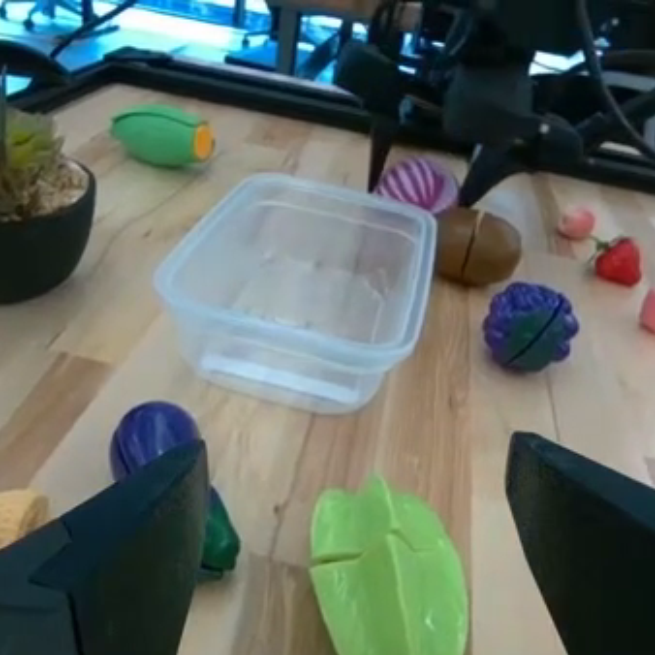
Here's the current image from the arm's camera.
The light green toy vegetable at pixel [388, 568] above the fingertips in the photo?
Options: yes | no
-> no
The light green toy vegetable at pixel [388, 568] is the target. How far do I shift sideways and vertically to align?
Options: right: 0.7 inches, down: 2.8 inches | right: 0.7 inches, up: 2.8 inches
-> right: 0.7 inches, down: 2.8 inches
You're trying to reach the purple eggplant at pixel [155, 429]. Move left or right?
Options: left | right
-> left
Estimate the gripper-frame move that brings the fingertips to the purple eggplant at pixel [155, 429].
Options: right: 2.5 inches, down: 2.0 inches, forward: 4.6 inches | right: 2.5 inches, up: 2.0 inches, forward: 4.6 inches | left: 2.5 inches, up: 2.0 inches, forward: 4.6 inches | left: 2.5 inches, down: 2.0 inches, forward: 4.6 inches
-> left: 2.5 inches, down: 2.0 inches, forward: 4.6 inches
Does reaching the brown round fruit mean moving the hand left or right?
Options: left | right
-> right
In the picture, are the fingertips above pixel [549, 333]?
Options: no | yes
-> no
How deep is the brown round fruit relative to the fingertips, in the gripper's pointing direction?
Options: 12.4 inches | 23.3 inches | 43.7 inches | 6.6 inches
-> 12.4 inches
